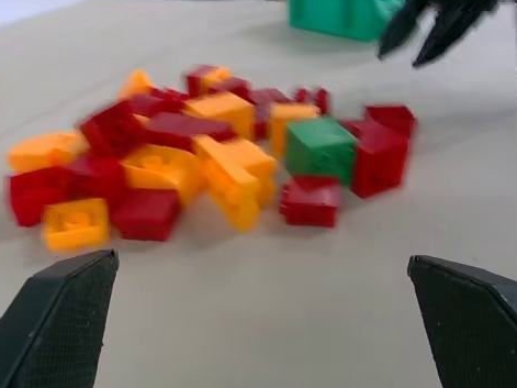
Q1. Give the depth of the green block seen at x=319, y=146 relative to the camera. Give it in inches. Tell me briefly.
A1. Measured from the camera, the green block seen at x=319, y=146 is 9.8 inches away.

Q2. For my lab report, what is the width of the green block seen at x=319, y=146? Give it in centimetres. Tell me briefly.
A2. Measured across, the green block seen at x=319, y=146 comes to 4.2 centimetres.

